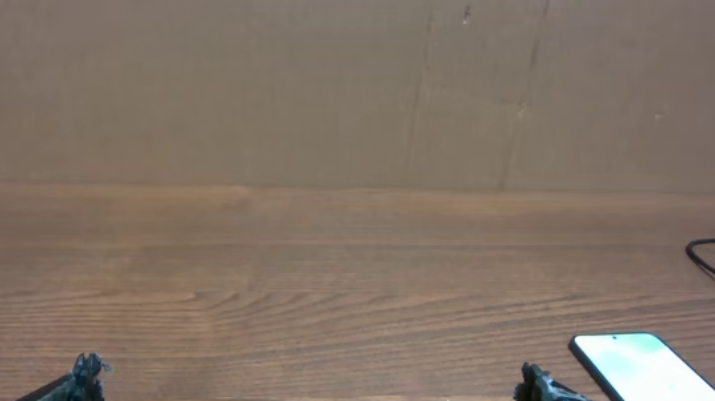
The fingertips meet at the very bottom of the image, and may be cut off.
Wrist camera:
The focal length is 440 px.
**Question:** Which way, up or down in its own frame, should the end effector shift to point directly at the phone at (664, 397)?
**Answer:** down

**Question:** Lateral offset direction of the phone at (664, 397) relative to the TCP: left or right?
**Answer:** right

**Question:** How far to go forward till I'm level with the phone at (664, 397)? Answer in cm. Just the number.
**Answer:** 15.4

